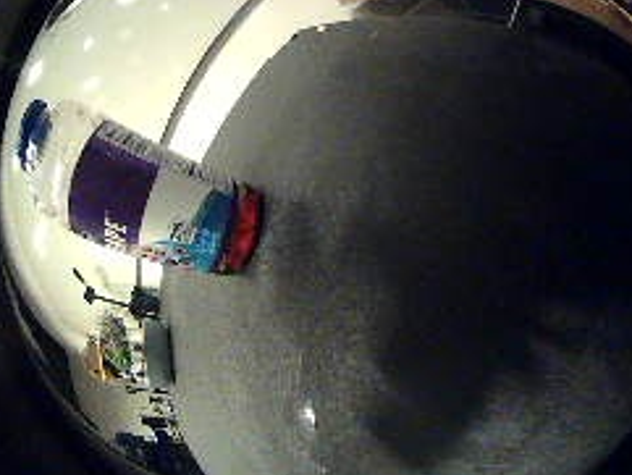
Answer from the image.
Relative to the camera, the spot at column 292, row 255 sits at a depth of 9.3 centimeters.
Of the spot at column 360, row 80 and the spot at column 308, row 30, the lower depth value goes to the spot at column 360, row 80.
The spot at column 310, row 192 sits 9.3 centimeters from the camera.
